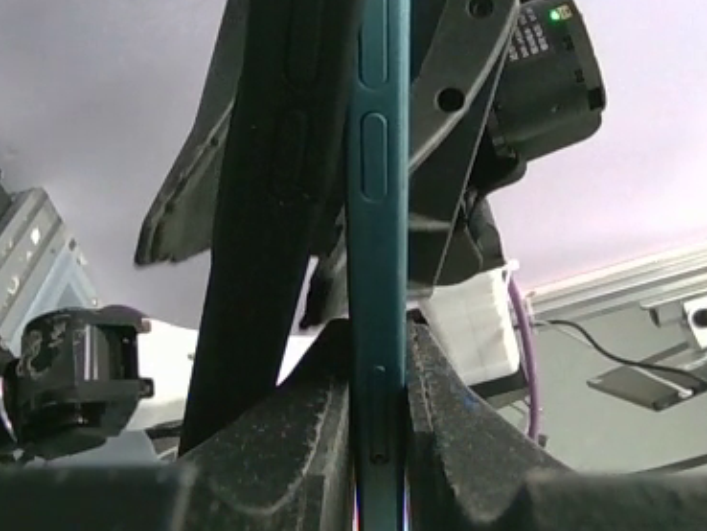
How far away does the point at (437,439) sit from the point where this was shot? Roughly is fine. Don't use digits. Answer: nine centimetres
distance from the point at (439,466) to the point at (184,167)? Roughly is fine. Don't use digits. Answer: fourteen centimetres
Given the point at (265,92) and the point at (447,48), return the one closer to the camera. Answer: the point at (265,92)
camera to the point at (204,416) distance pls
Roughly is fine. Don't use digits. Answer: eleven centimetres
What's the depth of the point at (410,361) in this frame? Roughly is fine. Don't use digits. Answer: twelve centimetres
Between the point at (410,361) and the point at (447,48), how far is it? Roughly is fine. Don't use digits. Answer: thirteen centimetres
